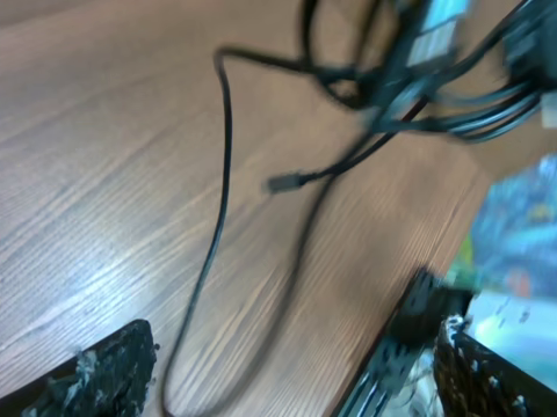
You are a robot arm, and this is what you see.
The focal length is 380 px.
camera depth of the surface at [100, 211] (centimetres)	52.4
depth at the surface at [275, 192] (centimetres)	65.2
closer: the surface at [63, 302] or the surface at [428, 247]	surface at [63, 302]
